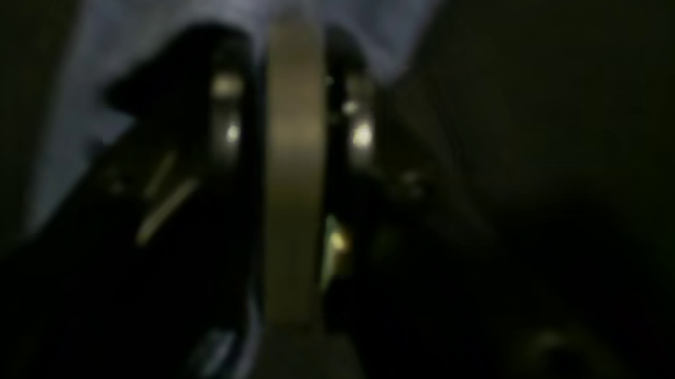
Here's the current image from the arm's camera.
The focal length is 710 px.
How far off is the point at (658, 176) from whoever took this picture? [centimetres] Approx. 27.1 cm
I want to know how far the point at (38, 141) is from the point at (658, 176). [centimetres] Approx. 23.3 cm
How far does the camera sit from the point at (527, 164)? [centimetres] Approx. 27.0 cm
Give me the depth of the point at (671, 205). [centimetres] Approx. 26.8 cm
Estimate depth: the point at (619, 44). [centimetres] Approx. 28.6 cm
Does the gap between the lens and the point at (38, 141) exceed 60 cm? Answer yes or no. No
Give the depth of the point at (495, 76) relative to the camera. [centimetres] Approx. 28.0 cm
